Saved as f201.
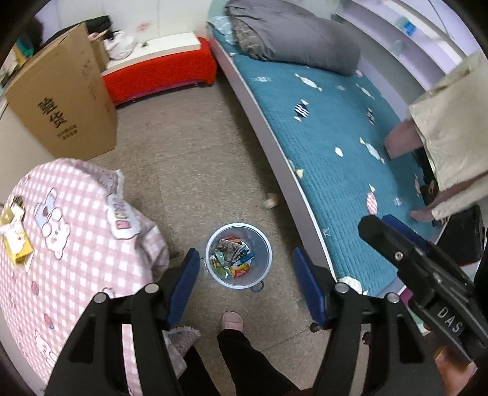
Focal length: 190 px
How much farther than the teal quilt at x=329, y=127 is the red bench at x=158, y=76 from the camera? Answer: roughly 0.209 m
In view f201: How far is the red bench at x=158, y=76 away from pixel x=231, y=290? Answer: roughly 1.382 m
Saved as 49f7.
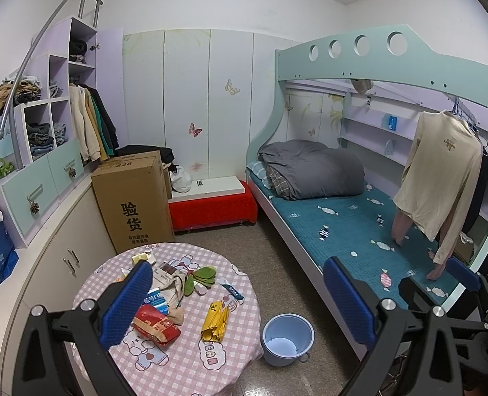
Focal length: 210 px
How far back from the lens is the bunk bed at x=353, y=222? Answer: roughly 1.311 m
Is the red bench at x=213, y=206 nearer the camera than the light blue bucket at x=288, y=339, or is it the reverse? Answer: the light blue bucket
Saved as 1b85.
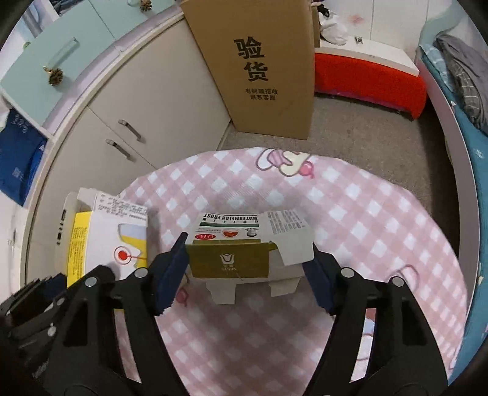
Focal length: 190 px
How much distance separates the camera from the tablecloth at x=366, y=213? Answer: roughly 0.131 m
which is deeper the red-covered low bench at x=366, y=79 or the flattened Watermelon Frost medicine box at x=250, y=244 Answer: the red-covered low bench
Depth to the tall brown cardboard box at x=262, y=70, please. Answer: roughly 0.665 m
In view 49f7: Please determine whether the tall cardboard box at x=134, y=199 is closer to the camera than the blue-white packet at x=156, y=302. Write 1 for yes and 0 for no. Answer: 0
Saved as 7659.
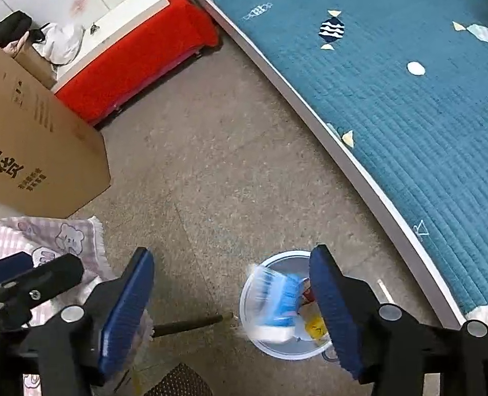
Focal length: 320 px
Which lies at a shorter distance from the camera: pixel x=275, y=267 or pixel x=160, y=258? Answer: pixel x=275, y=267
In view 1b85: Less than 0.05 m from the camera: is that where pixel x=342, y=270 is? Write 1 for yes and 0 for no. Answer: 0
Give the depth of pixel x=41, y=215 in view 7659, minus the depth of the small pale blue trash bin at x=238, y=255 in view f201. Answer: 0.431 m
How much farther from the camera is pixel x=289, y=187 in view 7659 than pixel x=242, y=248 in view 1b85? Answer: 0.951 m
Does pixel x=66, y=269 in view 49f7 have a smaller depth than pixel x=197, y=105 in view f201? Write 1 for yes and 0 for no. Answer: 1
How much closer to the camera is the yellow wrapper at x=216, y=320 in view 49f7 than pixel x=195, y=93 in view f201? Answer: 0.796 m
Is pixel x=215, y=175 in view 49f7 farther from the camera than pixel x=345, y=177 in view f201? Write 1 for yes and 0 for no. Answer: 1
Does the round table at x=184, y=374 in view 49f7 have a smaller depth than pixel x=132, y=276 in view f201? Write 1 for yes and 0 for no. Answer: 0
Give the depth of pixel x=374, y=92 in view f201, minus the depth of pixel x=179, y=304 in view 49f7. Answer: 0.520 m
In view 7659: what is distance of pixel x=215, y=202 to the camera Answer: roughly 1.129 m
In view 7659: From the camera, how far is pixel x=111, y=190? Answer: roughly 1.336 m
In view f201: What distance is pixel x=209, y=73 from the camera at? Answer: roughly 1.105 m
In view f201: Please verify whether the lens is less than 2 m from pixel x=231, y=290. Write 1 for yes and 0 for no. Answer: 1
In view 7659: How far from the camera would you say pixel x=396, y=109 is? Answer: roughly 0.553 m
